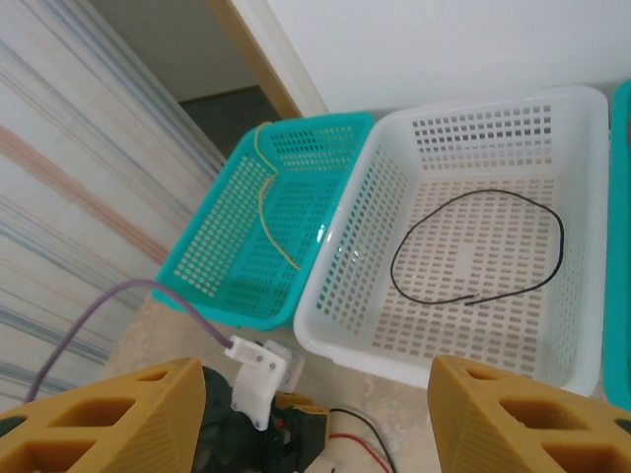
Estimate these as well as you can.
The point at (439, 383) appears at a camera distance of 9 centimetres.
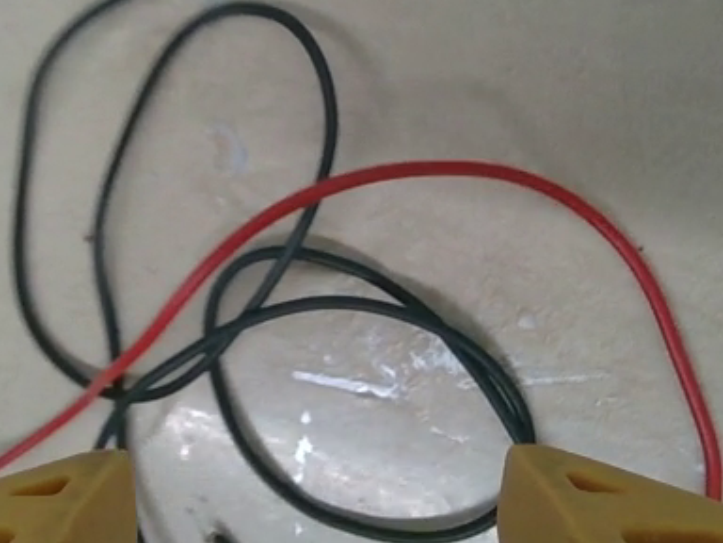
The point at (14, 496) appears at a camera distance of 8 centimetres.
